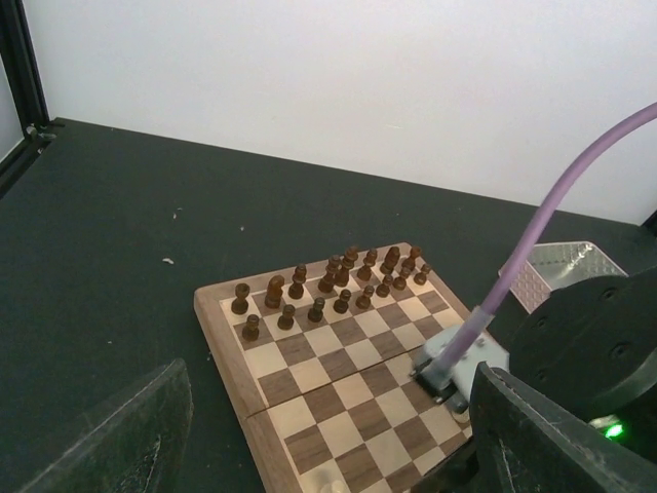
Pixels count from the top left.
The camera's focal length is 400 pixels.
Input: Guess how far the spot at pixel (310, 102) is from the lens. Report lengths in centimetres. Tell me briefly.
Output: Roughly 64.0 centimetres.
Input: Estimate how far from the lens the spot at pixel (69, 173) is. Report lengths in centimetres. Tell me briefly.
Output: Somewhere near 52.1 centimetres.
Input: How far into the scene is the spot at pixel (292, 29), counting from the camera, in centimetres? Tell me briefly.
Output: Roughly 56.7 centimetres.
Input: Measure how far the spot at pixel (69, 173) and the spot at pixel (225, 29) are from each other. Report lengths in centimetres. Tell me briefly.
Output: It's about 28.8 centimetres.
Input: Is the spot at pixel (25, 379) or the spot at pixel (225, 29) the nearer one? Tell me briefly.
Output: It's the spot at pixel (25, 379).
